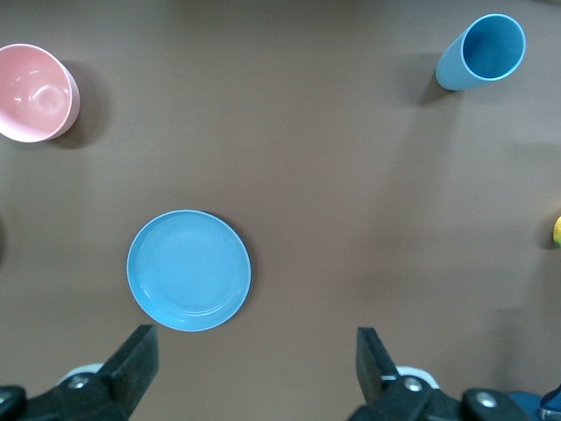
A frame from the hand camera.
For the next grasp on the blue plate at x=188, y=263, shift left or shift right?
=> left
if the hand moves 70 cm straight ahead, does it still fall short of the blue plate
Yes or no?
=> no
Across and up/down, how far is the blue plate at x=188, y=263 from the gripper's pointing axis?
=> 14.1 cm to the left, then 7.0 cm down
